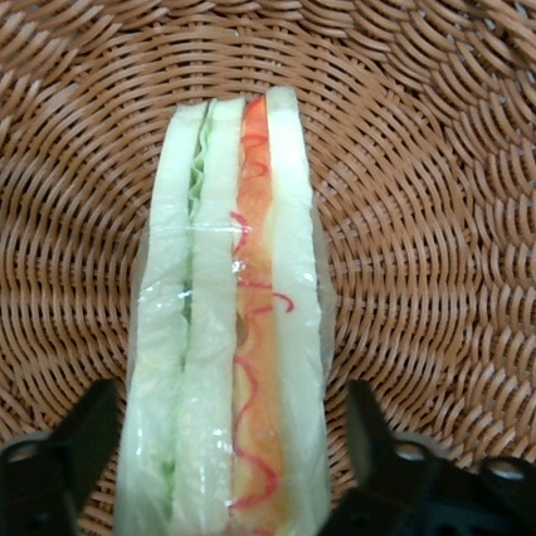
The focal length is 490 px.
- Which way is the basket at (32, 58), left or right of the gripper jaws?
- Left
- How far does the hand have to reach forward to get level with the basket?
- 4.4 cm
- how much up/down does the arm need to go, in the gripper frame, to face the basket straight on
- Up: 11.7 cm
